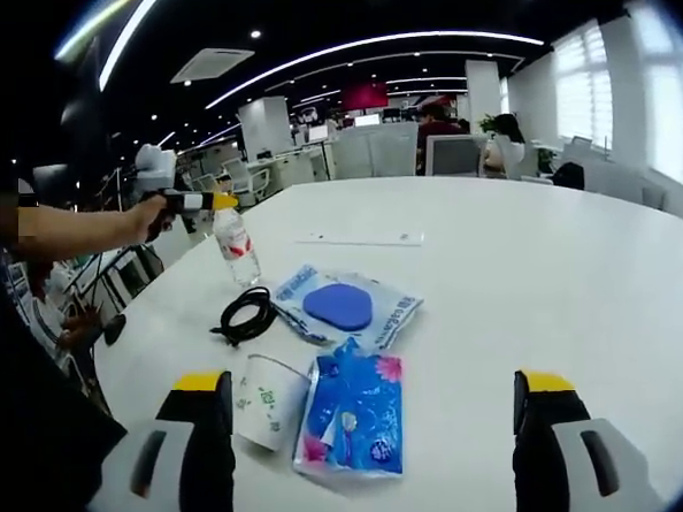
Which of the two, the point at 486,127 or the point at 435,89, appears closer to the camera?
the point at 486,127

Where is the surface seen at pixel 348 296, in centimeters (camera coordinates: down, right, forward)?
(5.9, 1.1, 35.3)

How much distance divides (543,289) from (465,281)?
0.455ft

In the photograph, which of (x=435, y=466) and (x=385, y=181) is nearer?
(x=435, y=466)

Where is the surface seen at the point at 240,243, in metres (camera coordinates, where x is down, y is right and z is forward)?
(-0.023, -0.179, 0.403)

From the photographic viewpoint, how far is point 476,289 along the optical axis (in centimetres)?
32.6

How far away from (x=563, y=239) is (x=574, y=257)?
0.246 feet

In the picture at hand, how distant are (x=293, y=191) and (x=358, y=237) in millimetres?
688

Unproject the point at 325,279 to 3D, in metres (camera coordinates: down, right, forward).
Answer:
(0.038, -0.026, 0.403)

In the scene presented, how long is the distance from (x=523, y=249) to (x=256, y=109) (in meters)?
5.969

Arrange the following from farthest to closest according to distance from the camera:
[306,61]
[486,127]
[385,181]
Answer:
[306,61]
[486,127]
[385,181]

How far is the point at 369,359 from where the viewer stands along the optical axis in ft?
0.773

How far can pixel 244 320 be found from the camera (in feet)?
1.218

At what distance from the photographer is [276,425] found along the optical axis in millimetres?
174

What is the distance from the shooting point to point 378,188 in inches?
35.40

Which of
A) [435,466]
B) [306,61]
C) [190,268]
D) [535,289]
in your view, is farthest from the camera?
[306,61]

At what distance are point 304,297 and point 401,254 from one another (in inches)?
8.06

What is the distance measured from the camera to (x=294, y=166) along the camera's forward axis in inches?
138.12

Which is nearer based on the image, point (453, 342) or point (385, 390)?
point (385, 390)

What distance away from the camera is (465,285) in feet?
1.112

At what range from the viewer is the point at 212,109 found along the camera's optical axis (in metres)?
4.439

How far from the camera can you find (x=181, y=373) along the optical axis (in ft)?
0.928

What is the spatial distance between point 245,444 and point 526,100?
16.848 feet
